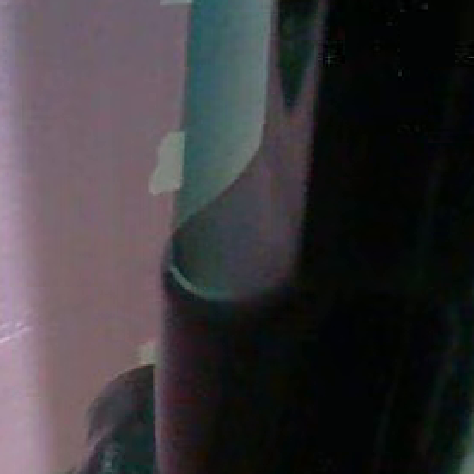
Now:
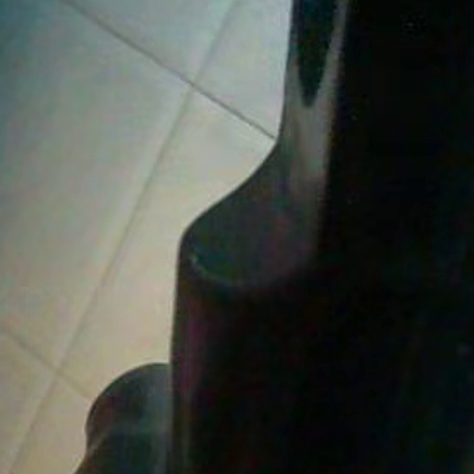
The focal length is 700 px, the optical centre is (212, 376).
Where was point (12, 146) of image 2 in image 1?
[248, 126]
